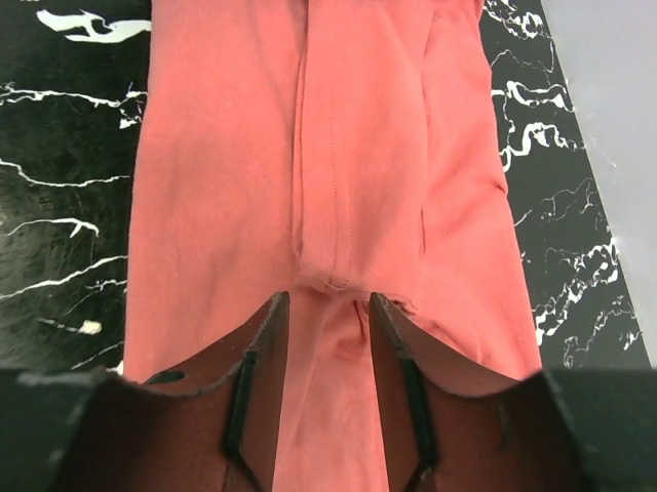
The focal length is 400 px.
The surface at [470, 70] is 0.020 m above the work surface.
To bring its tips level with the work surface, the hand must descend 0.049 m.
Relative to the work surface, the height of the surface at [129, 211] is 0.000 m.
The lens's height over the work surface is 0.177 m.
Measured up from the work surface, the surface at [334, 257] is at 0.030 m.
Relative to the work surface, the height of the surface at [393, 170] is 0.031 m.
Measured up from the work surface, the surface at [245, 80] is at 0.019 m.
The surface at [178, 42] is 0.020 m above the work surface.
